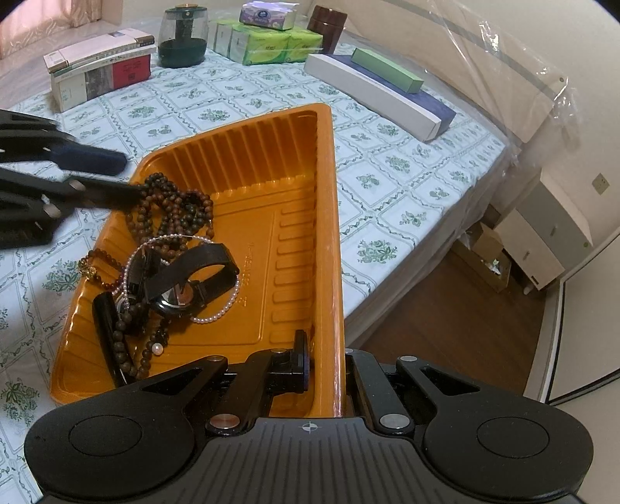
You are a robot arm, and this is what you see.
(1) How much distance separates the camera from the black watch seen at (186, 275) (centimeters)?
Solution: around 16.9 centimeters
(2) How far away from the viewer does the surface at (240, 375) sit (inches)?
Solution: around 3.1 inches
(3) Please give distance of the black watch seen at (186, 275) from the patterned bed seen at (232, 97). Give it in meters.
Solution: around 0.424 meters
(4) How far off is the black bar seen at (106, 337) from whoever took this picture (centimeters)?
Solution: around 15.3 centimeters
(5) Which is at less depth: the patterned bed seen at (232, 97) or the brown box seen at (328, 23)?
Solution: the patterned bed
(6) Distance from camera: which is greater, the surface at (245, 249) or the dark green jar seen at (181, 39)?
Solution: the dark green jar seen at (181, 39)
